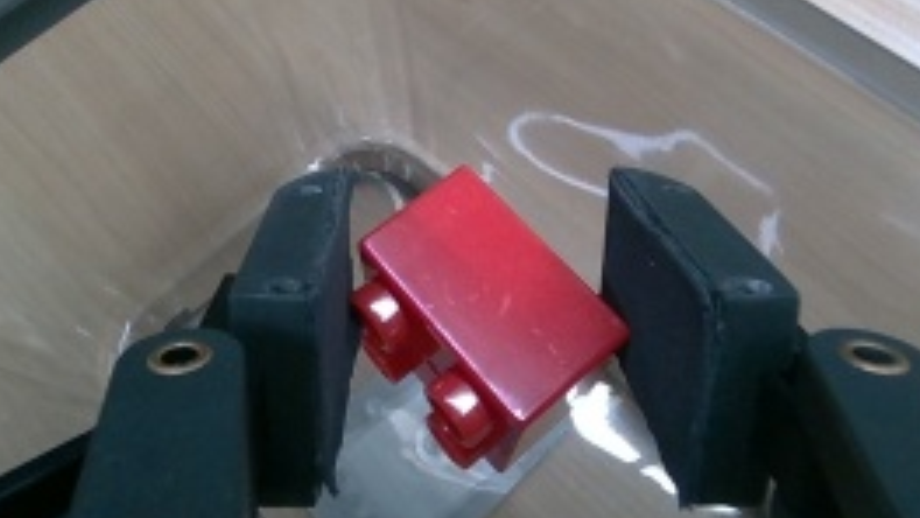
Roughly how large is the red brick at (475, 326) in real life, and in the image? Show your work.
True size ≈ 3.1 cm
Endpoints: (379, 227), (552, 406)
Size in pixels = √((552 − 379)² + (406 − 227)²) = 249 px
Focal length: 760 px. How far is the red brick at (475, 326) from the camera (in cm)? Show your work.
Depth = focal length × true size / size in pixels = 760 × 3.1 / 249 = 9.5 cm
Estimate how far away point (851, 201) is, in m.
0.133
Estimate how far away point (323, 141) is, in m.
0.262
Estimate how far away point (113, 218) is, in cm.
22.2
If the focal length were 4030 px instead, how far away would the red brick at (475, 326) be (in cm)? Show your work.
Depth = focal length × true size / size in pixels = 4030 × 3.1 / 249 = 50.2 cm
